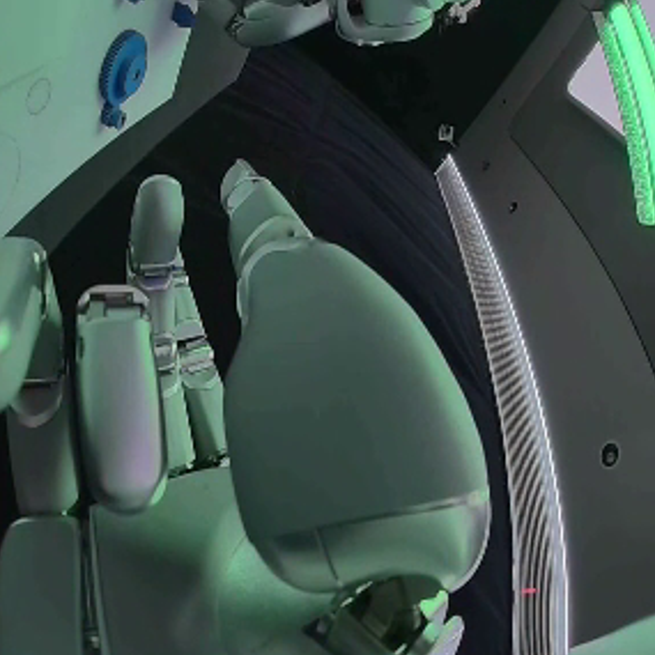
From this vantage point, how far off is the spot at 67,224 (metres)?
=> 0.247 m.
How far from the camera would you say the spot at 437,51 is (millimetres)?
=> 2400 mm.
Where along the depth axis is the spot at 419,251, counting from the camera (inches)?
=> 68.4 in.
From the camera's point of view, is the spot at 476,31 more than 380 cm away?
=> No.
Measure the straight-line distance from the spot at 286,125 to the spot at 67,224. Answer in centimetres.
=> 145.7 cm.
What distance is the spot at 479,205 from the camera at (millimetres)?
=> 2250 mm.
